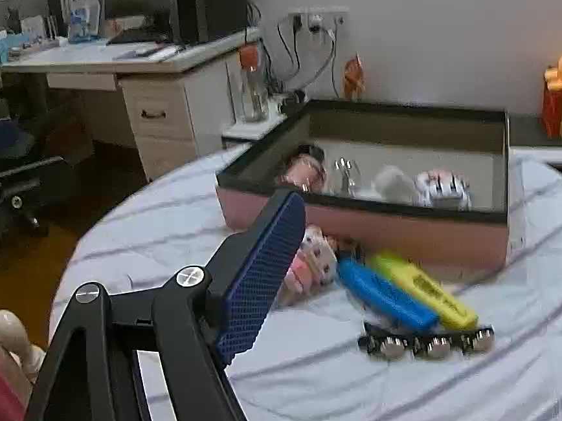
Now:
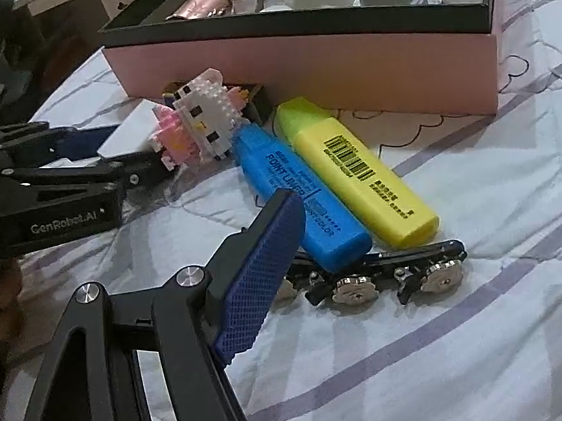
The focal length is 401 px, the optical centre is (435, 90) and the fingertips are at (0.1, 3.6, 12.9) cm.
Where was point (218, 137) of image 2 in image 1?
[329, 268]
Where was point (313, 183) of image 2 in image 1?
[406, 296]
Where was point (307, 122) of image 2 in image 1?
[397, 266]
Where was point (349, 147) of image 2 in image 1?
[425, 281]
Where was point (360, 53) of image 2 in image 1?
[431, 231]
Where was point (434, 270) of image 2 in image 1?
[479, 338]
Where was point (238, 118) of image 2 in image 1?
[336, 256]
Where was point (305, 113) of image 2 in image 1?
[393, 260]
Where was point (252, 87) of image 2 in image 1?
[351, 241]
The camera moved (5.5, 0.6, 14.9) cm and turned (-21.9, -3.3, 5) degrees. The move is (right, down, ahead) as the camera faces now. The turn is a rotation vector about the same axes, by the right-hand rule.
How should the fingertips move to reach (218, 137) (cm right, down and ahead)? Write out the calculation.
Match in image 1: (329, 268)
Lens distortion: too large to triangulate
Depth by eye ≈ 18.2 cm
Right of the camera ≈ -11.1 cm
Down from the camera ≈ 2.4 cm
Offset = (right, down, depth) − fingertips = (-11.1, 2.4, 18.2) − (0.1, 3.6, 12.9) = (-11.2, -1.2, 5.3) cm
Between the fingers? no
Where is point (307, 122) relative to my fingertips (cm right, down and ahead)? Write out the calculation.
Match in image 1: (397, 266)
Lens distortion: significant, but it mostly cancels in the depth
With the camera's turn undone = (397, 266) rotated by (21.9, 3.3, -5) degrees = (430, 104)
Shift in x = 430 − 307 = 123 px
Pixels from centre = 430 − 435 = -5 px
Depth = (focal length × move right − pixels from centre × move ahead) ÷ shift = (401 × 5.5 − (-5) × 14.9) ÷ 123 = (2205.5 − (-74.5)) ÷ 123 = 2280 ÷ 123 = 18.5 cm
Right of the camera ≈ -6.1 cm
Down from the camera ≈ 1.5 cm
Offset = (right, down, depth) − fingertips = (-6.1, 1.5, 18.5) − (0.1, 3.6, 12.9) = (-6.2, -2.1, 5.6) cm
Between the fingers? no
